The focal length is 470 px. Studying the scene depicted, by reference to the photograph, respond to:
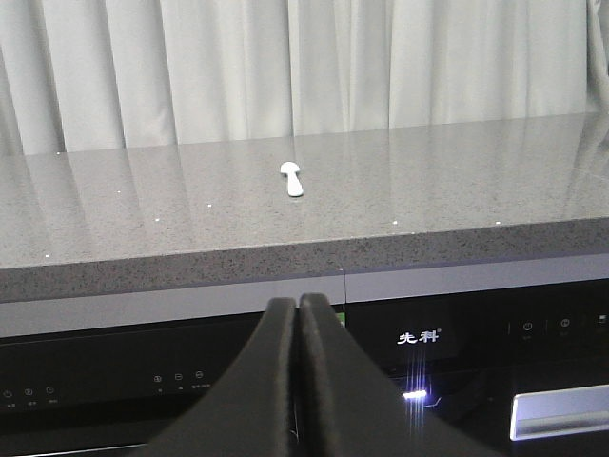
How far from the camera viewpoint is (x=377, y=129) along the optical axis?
1.130 meters

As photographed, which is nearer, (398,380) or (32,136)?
(398,380)

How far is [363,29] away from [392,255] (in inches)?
27.28

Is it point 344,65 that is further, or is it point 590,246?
point 344,65

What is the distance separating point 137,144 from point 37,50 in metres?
0.291

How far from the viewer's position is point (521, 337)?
0.595 meters

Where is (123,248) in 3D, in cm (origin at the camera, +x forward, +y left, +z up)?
(53.8, 19.1, -4.4)

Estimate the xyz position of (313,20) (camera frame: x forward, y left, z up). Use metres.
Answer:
(1.050, -0.045, 0.415)

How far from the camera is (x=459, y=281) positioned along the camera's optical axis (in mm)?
560

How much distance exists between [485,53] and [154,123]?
0.778 meters

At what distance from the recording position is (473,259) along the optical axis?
0.549m

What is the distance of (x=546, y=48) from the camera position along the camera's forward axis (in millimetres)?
1109

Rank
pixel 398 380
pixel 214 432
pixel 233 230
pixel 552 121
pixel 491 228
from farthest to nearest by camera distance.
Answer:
pixel 552 121
pixel 398 380
pixel 233 230
pixel 491 228
pixel 214 432

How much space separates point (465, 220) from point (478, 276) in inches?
2.75

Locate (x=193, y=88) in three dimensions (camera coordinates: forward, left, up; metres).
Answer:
(1.083, 0.226, 0.275)

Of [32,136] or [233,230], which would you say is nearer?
[233,230]

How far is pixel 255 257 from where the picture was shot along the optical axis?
52.2cm

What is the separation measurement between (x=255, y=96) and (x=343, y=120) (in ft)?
0.704

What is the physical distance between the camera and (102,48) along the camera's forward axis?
1.052 m

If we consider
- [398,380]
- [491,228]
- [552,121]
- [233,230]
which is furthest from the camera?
[552,121]

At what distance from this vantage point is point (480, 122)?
1.122m

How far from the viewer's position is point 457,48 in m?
1.105

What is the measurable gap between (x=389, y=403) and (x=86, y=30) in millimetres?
1142
